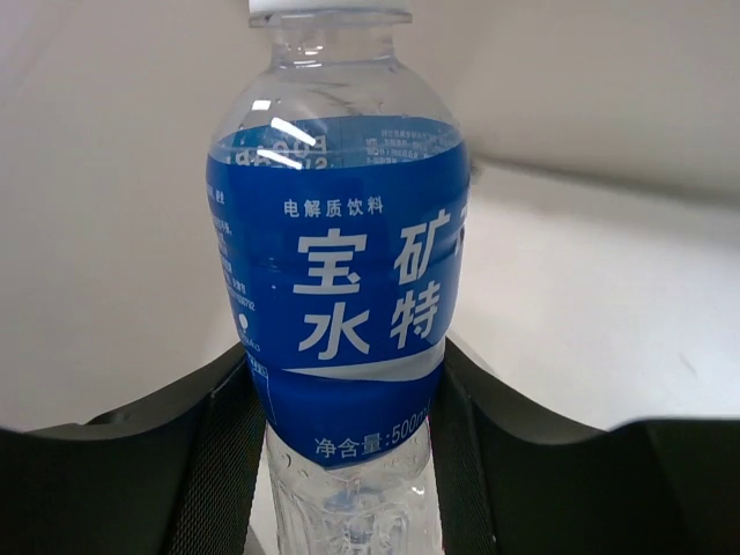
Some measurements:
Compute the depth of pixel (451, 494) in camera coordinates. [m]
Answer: Approximately 0.100 meters.
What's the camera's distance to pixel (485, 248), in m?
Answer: Approximately 0.676 meters.
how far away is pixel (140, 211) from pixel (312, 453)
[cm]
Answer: Approximately 64.7 centimeters.
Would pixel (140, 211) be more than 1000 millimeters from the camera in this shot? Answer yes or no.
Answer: No.
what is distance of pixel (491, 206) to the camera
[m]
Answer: Approximately 0.700 meters.
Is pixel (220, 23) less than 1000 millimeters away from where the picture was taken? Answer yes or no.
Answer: Yes.
